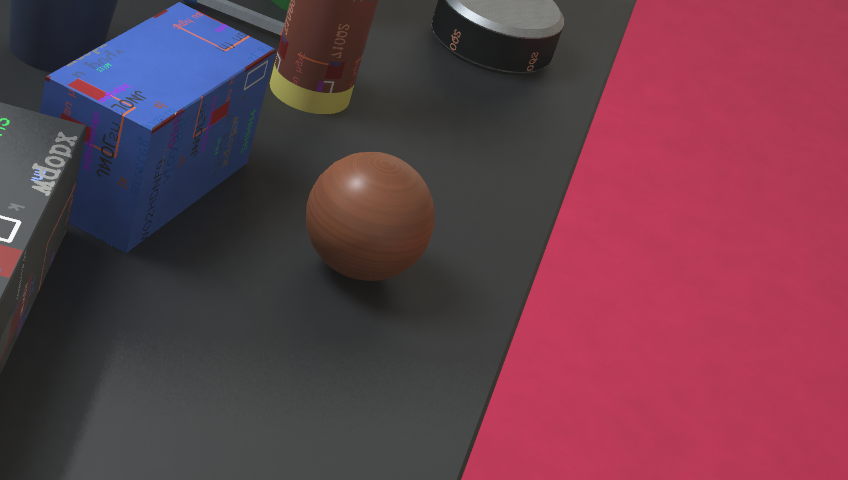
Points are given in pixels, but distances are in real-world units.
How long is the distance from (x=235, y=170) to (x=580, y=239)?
1.63m

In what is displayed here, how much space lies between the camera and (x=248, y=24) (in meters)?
1.08

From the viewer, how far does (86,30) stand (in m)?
0.97

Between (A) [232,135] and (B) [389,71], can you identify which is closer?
(A) [232,135]

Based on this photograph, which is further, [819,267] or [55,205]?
[819,267]

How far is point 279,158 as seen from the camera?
0.97 meters

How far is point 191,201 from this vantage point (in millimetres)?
909

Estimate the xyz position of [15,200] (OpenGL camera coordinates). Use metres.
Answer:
(-0.182, 0.018, -0.766)

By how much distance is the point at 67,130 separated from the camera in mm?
823

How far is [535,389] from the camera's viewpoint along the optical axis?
2.21 meters

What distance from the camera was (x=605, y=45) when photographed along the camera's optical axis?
1.21 m

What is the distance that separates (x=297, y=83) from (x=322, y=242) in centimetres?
17.6

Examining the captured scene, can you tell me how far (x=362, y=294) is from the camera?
0.89 m

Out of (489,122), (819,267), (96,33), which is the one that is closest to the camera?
(96,33)

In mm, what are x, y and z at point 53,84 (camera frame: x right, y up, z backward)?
(-180, 76, -835)

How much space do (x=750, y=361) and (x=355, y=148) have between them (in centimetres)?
149.8

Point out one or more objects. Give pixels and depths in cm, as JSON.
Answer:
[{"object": "ball", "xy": [370, 216], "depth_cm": 85.4}]

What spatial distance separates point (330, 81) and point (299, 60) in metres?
0.02
